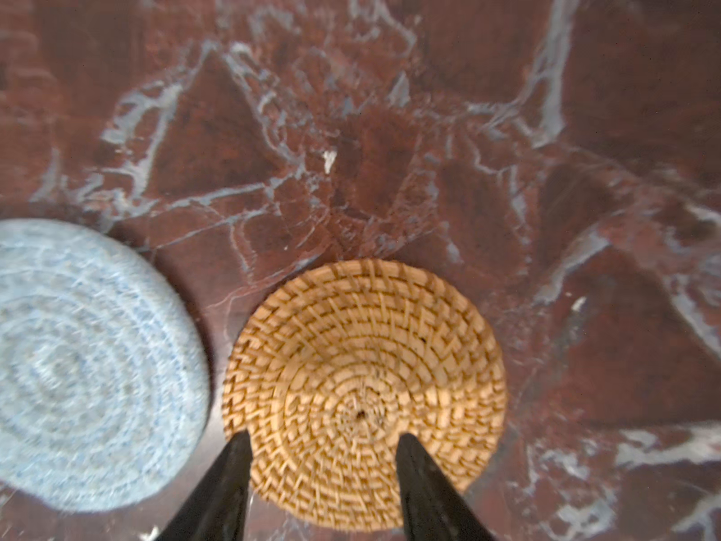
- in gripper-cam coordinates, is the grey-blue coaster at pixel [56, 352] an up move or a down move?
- Up
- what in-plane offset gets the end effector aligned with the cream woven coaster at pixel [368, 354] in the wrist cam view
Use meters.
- 0.019m to the right / 0.013m up
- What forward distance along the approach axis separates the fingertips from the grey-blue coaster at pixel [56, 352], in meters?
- 0.023m
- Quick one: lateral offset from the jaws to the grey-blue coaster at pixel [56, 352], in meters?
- 0.091m to the left
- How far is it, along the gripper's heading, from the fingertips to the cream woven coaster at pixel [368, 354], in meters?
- 0.024m
